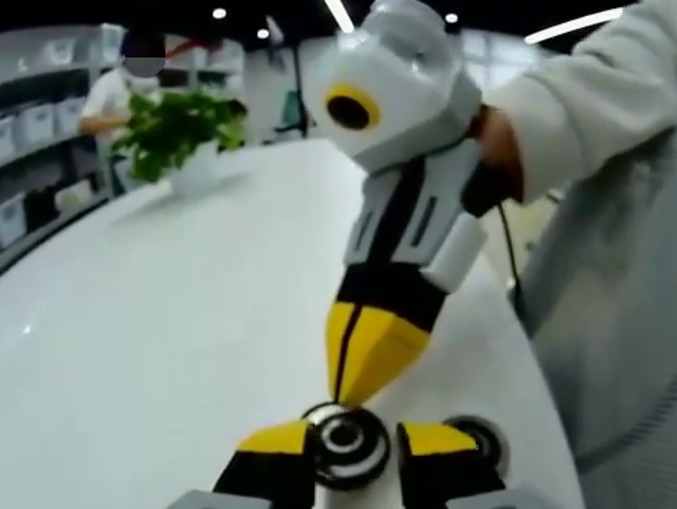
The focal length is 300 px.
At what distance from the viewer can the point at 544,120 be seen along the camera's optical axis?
14.2 centimetres

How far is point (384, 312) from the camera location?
0.398 ft

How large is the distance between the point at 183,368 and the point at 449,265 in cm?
19.3

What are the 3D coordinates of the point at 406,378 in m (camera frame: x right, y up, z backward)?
(0.041, -0.076, -0.174)

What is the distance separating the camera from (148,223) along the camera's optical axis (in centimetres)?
55.9

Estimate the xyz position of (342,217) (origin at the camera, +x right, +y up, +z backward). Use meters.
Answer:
(0.006, 0.052, -0.435)

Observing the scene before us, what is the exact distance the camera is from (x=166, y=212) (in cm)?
61.8

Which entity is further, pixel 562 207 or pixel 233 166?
pixel 233 166

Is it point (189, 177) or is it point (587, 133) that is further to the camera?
point (189, 177)

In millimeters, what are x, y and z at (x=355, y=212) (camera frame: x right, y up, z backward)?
(26, 64, -455)

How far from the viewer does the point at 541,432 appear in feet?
0.396

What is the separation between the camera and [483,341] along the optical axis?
19.4 cm

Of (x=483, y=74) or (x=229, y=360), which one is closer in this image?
(x=229, y=360)

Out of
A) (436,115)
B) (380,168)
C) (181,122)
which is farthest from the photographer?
(181,122)

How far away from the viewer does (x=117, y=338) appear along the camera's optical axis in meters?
0.226

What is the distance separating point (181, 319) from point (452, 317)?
233mm

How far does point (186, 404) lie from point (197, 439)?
3.0 centimetres

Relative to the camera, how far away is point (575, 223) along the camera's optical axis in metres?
0.193

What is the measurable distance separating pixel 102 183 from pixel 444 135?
9.482 ft

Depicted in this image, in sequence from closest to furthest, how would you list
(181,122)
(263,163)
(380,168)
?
1. (380,168)
2. (181,122)
3. (263,163)

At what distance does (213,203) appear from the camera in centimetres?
61.2

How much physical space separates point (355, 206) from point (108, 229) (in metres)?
0.599

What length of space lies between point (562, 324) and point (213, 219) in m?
0.520
